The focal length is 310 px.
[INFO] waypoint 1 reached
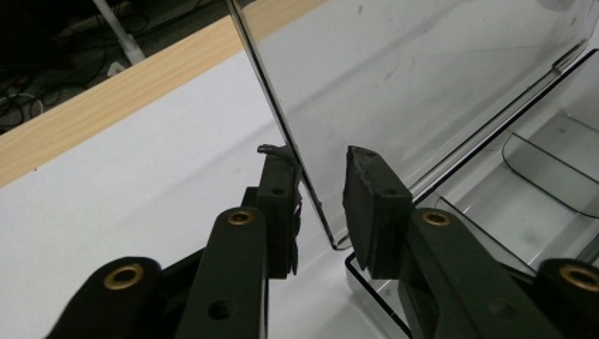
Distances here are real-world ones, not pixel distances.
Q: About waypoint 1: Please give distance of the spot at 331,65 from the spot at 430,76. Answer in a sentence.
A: A straight line from the spot at 331,65 to the spot at 430,76 would be 1.9 inches long.
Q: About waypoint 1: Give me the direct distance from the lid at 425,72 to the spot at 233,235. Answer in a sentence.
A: The direct distance between the lid at 425,72 and the spot at 233,235 works out to 3.5 inches.
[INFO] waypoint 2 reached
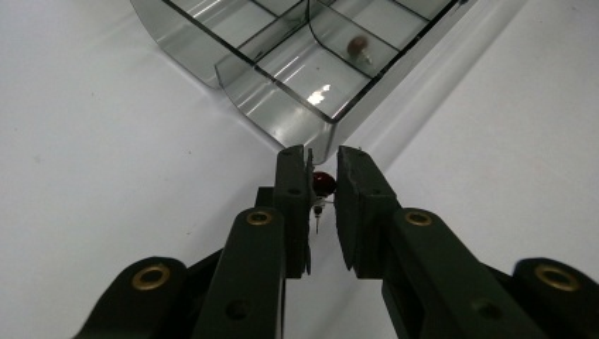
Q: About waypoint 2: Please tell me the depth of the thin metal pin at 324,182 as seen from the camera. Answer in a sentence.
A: In camera coordinates, the thin metal pin at 324,182 has a depth of 3.9 inches.
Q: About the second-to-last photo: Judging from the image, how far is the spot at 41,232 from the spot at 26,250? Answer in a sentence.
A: The spot at 41,232 and the spot at 26,250 are 0.5 inches apart.
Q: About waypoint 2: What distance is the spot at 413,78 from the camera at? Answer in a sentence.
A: From where the picture was taken, the spot at 413,78 is about 6.5 inches away.
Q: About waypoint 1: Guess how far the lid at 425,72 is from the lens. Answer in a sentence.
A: Relative to the camera, the lid at 425,72 sits at a depth of 4.3 inches.
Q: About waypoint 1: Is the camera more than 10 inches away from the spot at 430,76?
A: No
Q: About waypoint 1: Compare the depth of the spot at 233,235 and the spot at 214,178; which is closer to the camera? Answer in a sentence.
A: Between the spot at 214,178 and the spot at 233,235, the nearer to the camera turns out to be the spot at 233,235.
